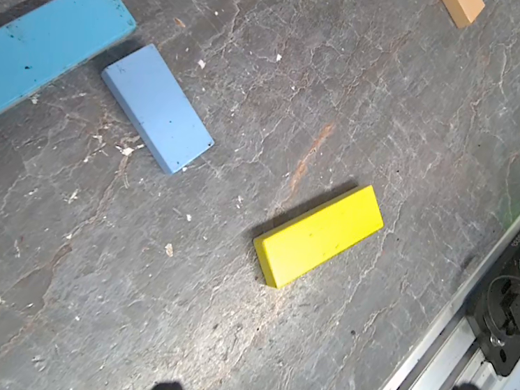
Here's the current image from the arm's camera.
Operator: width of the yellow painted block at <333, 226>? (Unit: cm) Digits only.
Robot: 3.0
